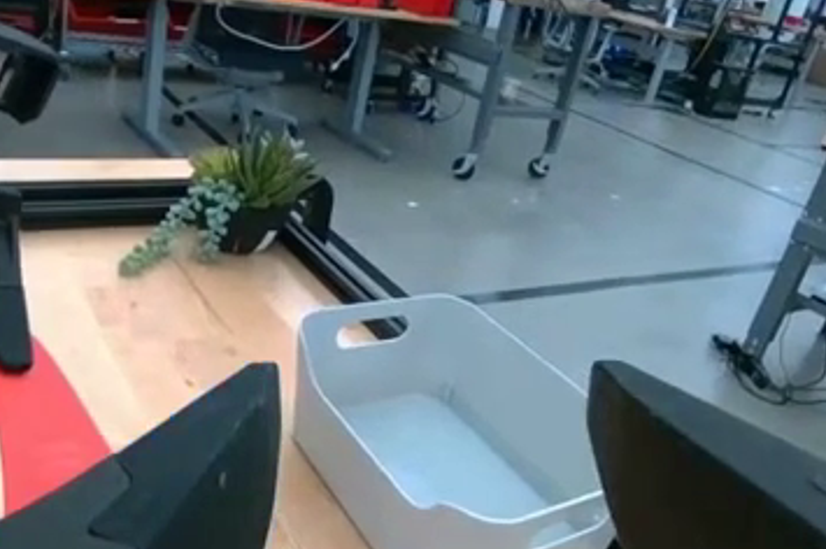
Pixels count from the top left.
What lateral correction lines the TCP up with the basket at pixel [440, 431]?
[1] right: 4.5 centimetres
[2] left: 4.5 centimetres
1
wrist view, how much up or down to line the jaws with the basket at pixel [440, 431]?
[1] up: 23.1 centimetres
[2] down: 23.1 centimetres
2
